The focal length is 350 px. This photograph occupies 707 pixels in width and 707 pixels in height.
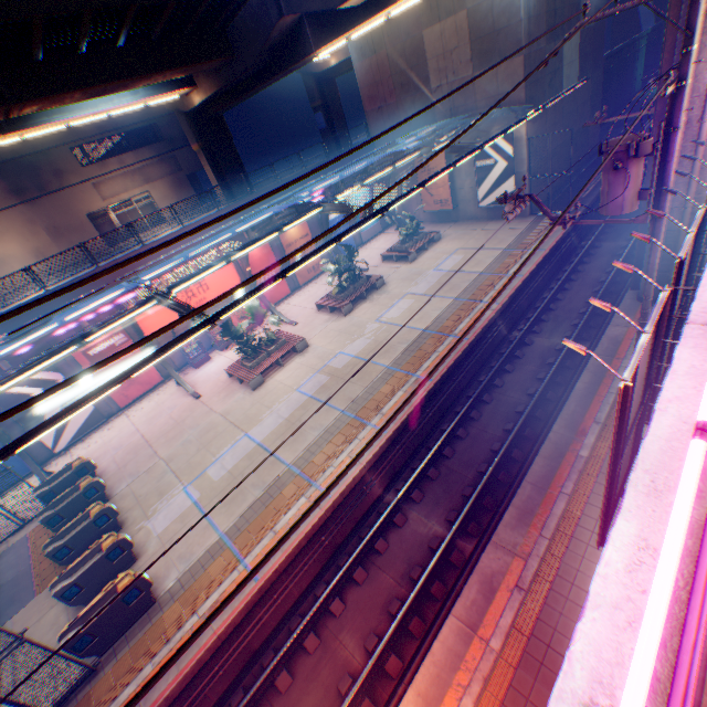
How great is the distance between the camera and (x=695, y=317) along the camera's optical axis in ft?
14.6

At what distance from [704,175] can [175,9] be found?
22.0 metres

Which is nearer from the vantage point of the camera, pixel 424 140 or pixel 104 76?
pixel 104 76

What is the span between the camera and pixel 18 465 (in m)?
17.3

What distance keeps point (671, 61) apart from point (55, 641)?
25.2 meters

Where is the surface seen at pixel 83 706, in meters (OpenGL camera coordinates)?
(-6.74, -8.81, -8.82)

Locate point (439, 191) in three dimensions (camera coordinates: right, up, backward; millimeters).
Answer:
(6516, 12318, -26906)

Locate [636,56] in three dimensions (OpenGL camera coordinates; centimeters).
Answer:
(3344, 3500, -4172)

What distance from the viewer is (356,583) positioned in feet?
33.9

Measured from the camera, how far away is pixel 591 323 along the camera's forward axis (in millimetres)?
15789

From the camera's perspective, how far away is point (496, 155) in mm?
22750

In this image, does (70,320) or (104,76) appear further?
(104,76)

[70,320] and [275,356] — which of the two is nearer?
[70,320]

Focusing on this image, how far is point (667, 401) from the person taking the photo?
12.0 feet

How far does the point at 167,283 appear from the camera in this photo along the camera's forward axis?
66.8ft

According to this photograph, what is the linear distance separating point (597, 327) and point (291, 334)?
15052 millimetres

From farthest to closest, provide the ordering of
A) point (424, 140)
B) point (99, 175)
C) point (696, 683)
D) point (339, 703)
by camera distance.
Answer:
point (99, 175), point (424, 140), point (339, 703), point (696, 683)

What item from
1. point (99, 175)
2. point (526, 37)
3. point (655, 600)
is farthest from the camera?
point (99, 175)

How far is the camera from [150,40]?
17.0 m

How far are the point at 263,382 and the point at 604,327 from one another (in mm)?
15893

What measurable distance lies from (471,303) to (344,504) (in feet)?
38.5

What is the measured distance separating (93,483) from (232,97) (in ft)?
81.3

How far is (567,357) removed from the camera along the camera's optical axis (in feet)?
48.6
